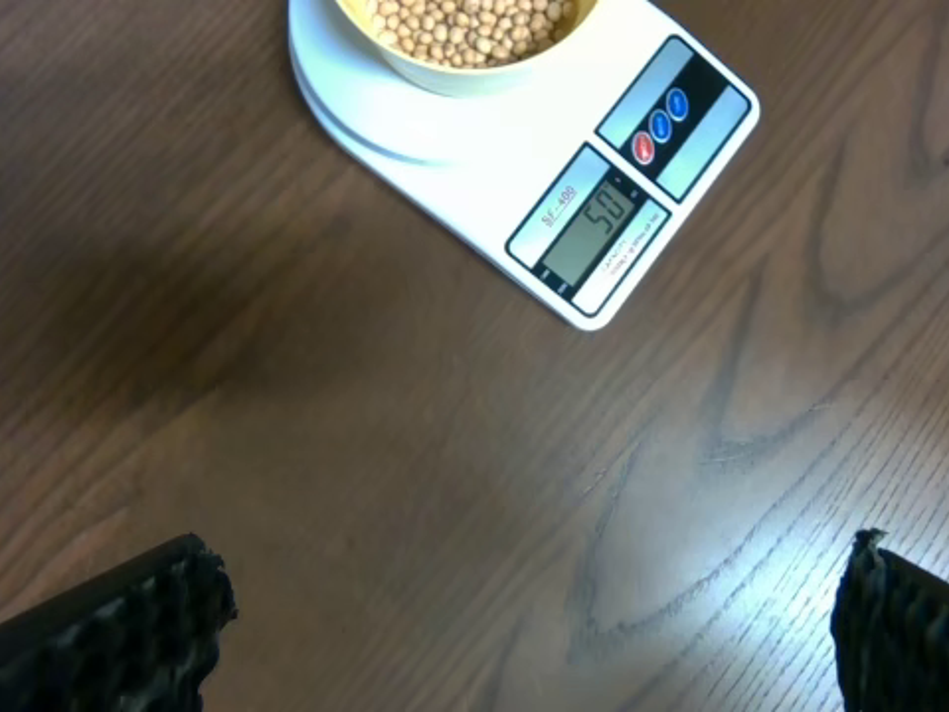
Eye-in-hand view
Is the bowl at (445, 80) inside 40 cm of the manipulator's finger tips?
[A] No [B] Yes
B
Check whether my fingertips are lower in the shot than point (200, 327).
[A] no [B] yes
B
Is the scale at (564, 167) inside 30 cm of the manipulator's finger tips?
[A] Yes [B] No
A
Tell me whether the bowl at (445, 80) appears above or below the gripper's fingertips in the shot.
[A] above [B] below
A
